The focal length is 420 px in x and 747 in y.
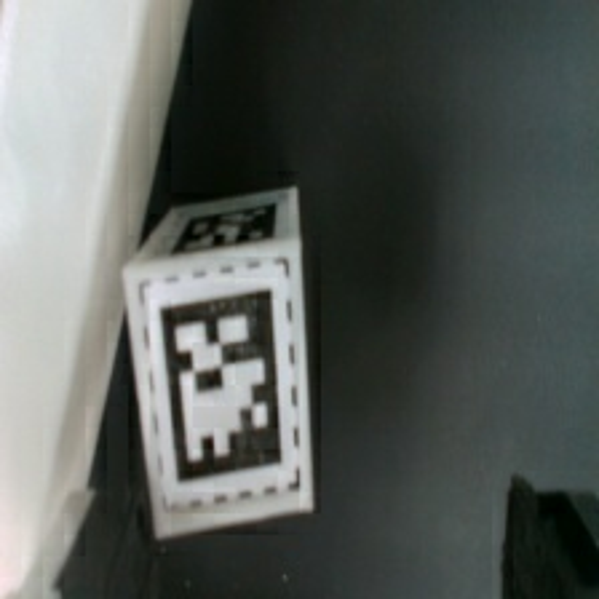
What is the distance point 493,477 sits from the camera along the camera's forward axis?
0.114 m

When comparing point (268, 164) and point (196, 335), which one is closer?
point (196, 335)

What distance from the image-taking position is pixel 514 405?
0.111 meters

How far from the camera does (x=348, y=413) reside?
110mm

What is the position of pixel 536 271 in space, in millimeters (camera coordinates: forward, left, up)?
(105, -58, 3)

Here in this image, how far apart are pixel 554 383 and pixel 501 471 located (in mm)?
19

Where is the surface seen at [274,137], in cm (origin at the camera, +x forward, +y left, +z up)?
(9.8, 0.7, 2.1)

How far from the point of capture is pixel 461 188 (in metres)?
0.101

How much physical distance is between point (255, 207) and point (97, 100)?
0.111ft

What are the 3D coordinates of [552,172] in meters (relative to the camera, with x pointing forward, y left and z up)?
(0.101, -0.059, 0.016)

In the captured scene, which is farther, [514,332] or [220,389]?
[514,332]

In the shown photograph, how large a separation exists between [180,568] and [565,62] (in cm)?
12.0

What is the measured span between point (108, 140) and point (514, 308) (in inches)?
3.70

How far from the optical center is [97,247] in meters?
0.070

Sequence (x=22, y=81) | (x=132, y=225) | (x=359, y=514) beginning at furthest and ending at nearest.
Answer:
(x=359, y=514), (x=132, y=225), (x=22, y=81)

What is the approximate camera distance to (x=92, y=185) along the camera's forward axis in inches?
2.66

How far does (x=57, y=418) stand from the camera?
0.243ft

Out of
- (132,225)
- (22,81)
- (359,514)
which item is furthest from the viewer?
(359,514)

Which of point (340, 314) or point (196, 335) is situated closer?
point (196, 335)

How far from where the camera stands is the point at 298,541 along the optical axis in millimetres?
115

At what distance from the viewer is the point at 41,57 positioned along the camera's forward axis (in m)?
0.063

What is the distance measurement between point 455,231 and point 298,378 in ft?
0.164

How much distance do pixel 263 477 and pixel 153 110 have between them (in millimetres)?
46
